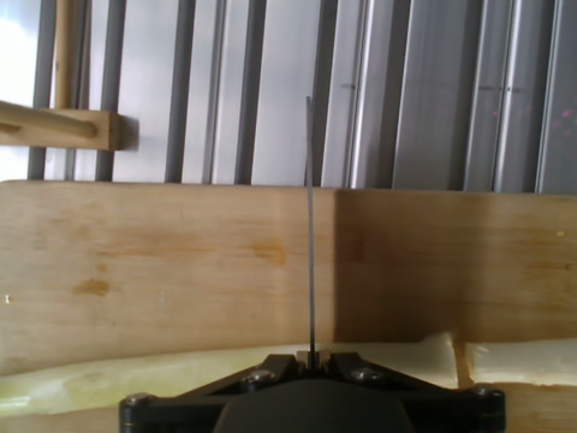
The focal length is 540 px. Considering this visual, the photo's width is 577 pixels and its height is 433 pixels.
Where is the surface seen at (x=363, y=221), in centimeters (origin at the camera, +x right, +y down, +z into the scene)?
(4.0, 0.3, 28.7)

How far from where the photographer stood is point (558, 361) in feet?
0.872

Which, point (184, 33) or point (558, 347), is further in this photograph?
point (184, 33)

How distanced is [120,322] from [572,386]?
9.53 inches

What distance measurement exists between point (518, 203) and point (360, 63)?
115 millimetres

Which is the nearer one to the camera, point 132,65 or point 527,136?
point 527,136

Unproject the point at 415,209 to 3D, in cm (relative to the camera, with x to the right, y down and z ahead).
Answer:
(6.7, -0.4, 28.4)

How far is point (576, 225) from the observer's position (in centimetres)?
27.6

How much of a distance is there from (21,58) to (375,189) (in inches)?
8.46

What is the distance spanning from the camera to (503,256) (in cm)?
27.9

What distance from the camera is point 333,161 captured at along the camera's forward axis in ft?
0.991

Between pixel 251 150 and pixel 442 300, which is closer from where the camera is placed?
pixel 442 300

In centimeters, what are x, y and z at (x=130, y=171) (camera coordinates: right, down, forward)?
(-8.9, -2.6, 31.5)

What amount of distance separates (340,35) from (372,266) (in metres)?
0.129

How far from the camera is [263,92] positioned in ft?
1.003

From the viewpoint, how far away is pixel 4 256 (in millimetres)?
309

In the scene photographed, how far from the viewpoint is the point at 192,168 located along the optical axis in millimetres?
311

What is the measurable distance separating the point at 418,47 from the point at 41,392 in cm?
27.2

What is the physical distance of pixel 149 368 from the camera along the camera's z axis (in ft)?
0.953

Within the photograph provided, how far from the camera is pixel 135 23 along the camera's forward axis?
31.3 centimetres
